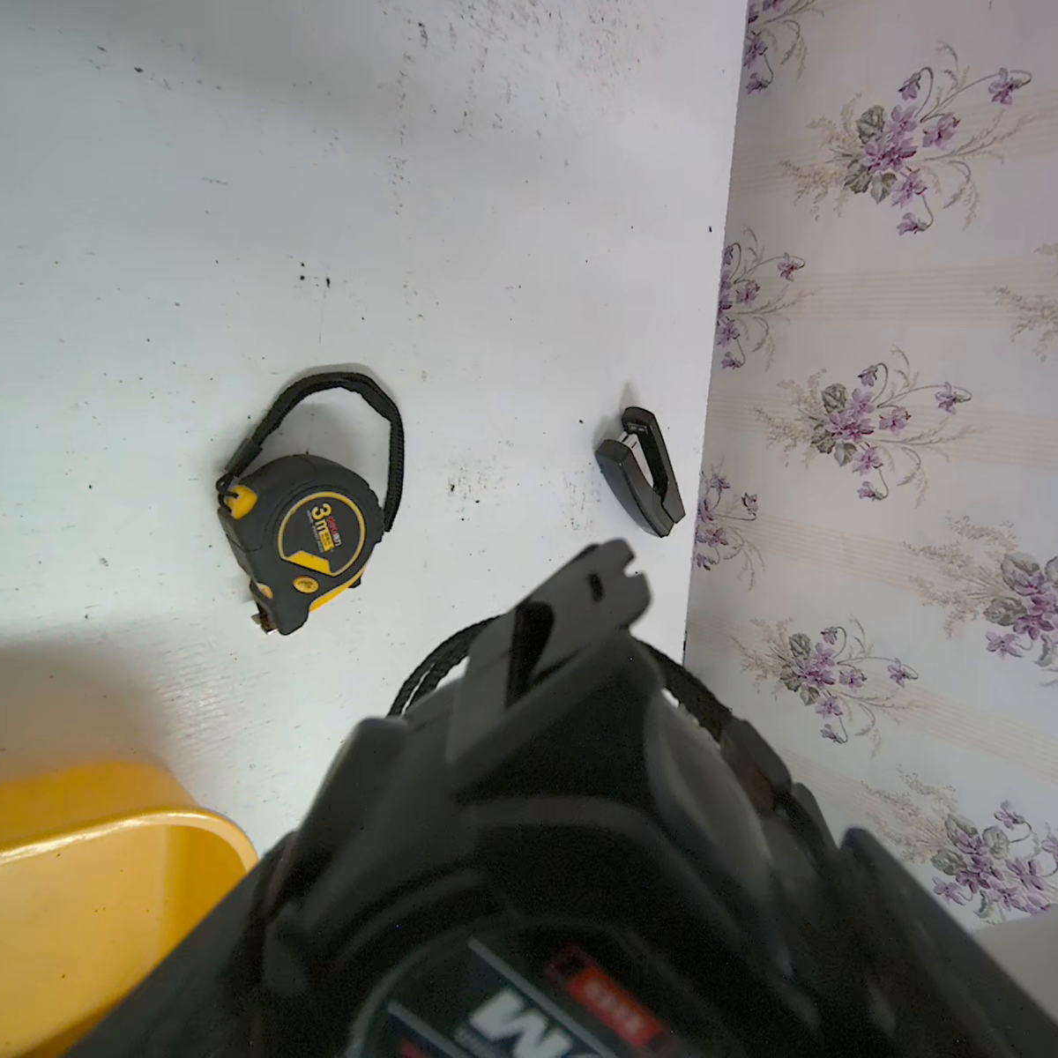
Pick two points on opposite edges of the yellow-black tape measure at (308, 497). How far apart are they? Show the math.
Physical size ≈ 11.2 cm
Edges: (252, 590), (378, 384)
Apparent size = √((378 - 252)² + (590 - 384)²) = 241 px
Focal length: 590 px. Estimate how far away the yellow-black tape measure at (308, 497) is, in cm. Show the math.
Depth = focal length · physical size / apparent size = 590 · 11.2 / 241 = 27.4 cm
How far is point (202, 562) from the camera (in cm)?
26.3
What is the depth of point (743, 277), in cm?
59.4
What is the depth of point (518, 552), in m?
0.407
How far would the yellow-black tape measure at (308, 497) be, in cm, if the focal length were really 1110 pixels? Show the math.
Depth = focal length · physical size / apparent size = 1110 · 11.2 / 241 = 51.6 cm
